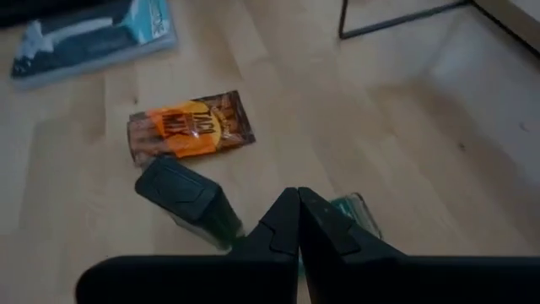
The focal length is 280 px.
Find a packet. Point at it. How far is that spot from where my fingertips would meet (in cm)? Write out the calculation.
Where the fingertips would meet: pixel (299, 200), depth ≈ 10.9 cm
Packet: pixel (199, 127), depth ≈ 29.6 cm
Ahead = object depth - fingertip depth = 29.6 - 10.9 = 18.7 cm
Right of the fingertips ≈ -8.9 cm
Down from the fingertips ≈ -4.7 cm
Distance = √(ahead² + right² + down²) = √(18.7² + (-8.9)² + (-4.7)²) = 21.2 cm
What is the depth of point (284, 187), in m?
0.27
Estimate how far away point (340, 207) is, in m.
0.21
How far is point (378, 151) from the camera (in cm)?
27.8
